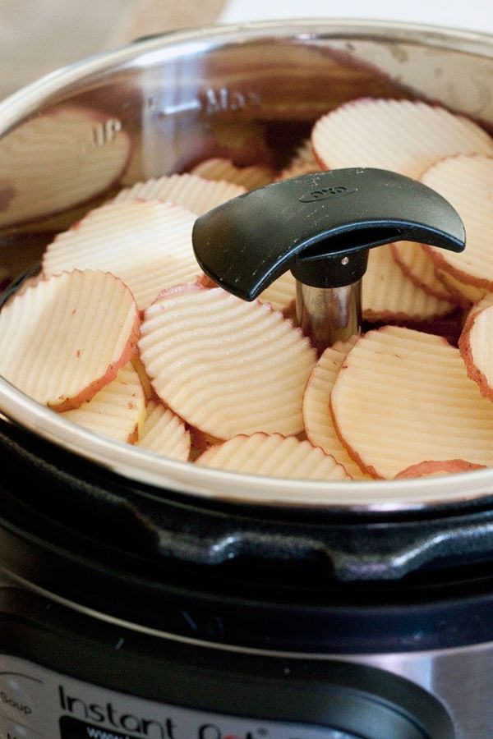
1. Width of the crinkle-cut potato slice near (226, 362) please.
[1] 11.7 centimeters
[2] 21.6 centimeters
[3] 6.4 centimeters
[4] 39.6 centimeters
[3]
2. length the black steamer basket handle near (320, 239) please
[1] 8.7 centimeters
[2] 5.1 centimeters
[1]
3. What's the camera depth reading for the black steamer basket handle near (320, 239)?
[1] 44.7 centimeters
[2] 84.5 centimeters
[1]
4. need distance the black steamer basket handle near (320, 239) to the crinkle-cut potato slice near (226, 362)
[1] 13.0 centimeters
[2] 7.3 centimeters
[2]
